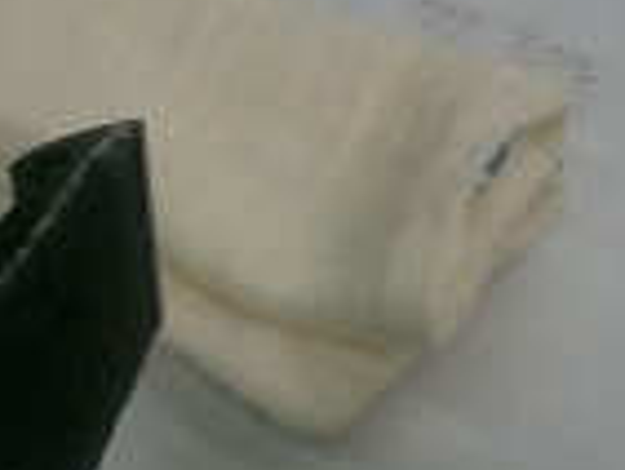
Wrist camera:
As the crow flies, the surface at (547, 6) to the surface at (449, 82) is 57 mm.
From where the picture was taken, the surface at (449, 82) is about 179 mm away.
Comparing the surface at (436, 28) and the surface at (378, 348), the more distant object is the surface at (436, 28).
Of the surface at (547, 6) and the surface at (64, 272), the one sitting further away is the surface at (547, 6).
Seen from the camera, the surface at (11, 108) lies at a depth of 189 mm.
